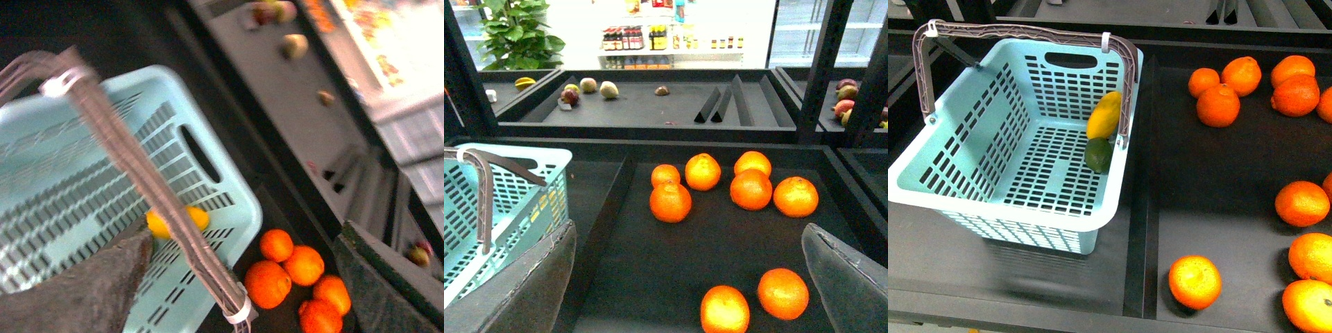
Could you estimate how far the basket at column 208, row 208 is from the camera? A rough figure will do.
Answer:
50 centimeters
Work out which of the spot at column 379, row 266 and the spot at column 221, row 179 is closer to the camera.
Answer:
the spot at column 379, row 266
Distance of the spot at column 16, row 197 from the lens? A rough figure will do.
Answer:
38 centimeters
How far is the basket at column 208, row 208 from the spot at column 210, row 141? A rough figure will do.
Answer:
14 centimeters
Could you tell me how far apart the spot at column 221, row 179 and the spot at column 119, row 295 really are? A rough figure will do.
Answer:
38 centimeters
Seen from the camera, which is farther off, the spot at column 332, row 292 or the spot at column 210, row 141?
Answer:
the spot at column 332, row 292
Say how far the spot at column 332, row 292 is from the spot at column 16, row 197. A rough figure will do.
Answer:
64 centimeters
